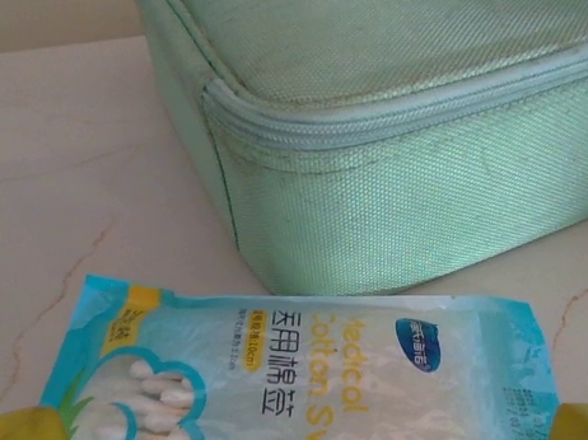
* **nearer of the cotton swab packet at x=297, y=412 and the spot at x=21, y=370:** cotton swab packet at x=297, y=412
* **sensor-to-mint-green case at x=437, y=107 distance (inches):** 5.8
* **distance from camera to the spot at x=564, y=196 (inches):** 8.0
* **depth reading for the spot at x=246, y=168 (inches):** 6.5
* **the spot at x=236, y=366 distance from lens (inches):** 6.5
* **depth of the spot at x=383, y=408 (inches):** 6.1
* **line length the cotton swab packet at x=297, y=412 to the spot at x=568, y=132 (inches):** 5.3
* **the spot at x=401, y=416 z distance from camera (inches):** 6.1
